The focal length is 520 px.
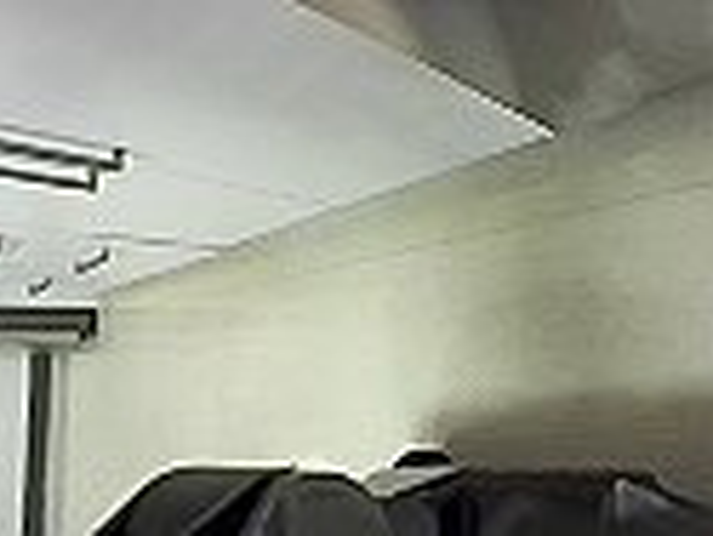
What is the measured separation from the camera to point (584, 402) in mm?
750

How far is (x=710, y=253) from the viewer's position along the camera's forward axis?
65.0 cm

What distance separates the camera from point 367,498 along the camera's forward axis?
36.5cm

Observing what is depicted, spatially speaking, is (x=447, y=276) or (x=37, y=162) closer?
(x=37, y=162)

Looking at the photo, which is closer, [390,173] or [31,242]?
[390,173]

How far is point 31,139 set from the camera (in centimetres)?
69.2

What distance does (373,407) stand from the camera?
106.9 cm

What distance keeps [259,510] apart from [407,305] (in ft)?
2.778

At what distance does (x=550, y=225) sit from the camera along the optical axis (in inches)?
31.79

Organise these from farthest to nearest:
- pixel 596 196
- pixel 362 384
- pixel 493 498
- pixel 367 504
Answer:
pixel 362 384 > pixel 596 196 > pixel 493 498 > pixel 367 504

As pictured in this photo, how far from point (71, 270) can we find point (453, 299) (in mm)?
1294

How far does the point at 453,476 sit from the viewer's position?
0.668 metres

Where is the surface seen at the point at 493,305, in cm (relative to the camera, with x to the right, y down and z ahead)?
(23.5, 6.3, 87.1)

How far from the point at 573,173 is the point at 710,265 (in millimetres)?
233

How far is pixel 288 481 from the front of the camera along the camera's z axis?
0.207 meters

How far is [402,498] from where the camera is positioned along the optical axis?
656mm

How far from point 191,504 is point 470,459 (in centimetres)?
76.8

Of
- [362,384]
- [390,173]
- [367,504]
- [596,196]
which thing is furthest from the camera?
[362,384]

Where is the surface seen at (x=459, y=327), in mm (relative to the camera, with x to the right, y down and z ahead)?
(186, 108, 920)

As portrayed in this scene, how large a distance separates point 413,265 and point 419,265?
1.7 cm

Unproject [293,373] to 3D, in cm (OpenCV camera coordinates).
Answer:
(-15.4, 26.3, 129.4)

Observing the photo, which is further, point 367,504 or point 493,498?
point 493,498

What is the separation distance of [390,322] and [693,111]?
627mm
